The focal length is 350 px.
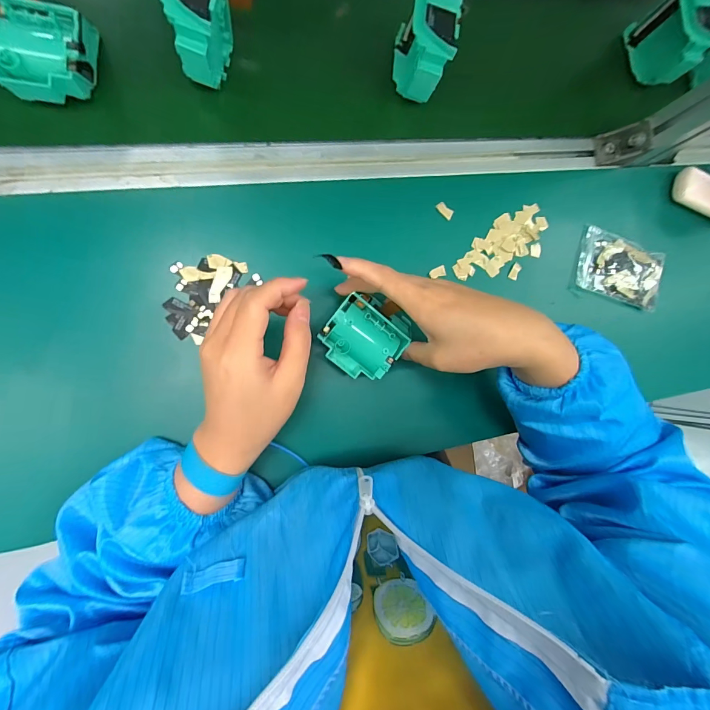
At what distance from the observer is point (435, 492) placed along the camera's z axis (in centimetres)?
27.5

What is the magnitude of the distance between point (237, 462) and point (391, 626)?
5.89 inches

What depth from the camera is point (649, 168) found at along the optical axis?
1.437ft

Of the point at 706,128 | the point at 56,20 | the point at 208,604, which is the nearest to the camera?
the point at 208,604

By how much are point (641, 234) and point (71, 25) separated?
0.626 meters

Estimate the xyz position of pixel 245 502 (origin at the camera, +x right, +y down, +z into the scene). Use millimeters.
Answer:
(-95, 127, 305)

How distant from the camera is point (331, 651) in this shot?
0.577 feet

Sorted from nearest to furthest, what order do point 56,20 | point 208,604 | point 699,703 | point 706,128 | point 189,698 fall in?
point 699,703
point 189,698
point 208,604
point 56,20
point 706,128

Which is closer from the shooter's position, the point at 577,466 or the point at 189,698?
the point at 189,698

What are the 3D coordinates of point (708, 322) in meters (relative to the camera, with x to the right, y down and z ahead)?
(0.551, -0.050, 0.550)

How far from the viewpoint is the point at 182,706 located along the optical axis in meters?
0.179

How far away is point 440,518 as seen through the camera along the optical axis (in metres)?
0.255

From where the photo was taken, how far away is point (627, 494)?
10.71 inches

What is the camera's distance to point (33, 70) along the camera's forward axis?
283 mm

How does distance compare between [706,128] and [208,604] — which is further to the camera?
[706,128]

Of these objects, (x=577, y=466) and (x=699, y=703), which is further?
(x=577, y=466)

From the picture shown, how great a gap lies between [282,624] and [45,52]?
45.8 centimetres

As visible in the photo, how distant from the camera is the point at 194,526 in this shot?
268 mm

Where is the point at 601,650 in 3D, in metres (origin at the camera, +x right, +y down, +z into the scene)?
(0.133, 0.159, 0.191)

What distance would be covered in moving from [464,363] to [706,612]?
0.188 metres

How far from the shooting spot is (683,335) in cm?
60.8

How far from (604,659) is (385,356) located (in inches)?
9.47

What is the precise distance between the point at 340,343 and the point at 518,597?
0.228m
